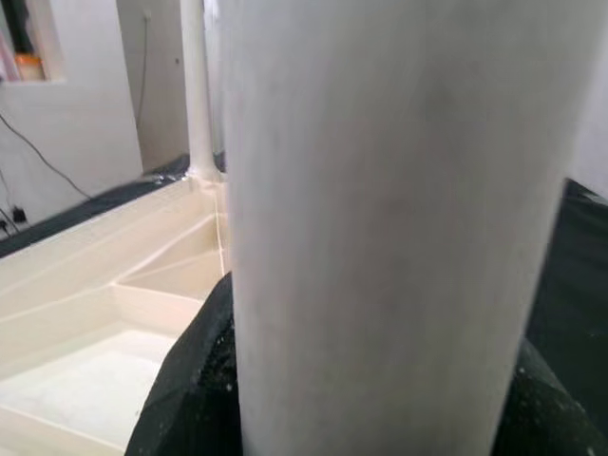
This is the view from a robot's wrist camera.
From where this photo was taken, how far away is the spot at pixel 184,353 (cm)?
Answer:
6.3
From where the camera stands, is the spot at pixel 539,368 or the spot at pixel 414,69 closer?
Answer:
spot at pixel 414,69
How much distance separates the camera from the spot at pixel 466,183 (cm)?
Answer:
4.7
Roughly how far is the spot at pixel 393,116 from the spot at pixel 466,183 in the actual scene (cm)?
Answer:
1.2
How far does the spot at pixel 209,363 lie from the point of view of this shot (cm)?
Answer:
6.1
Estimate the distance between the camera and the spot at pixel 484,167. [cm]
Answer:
4.6
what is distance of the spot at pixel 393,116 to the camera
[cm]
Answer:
4.3
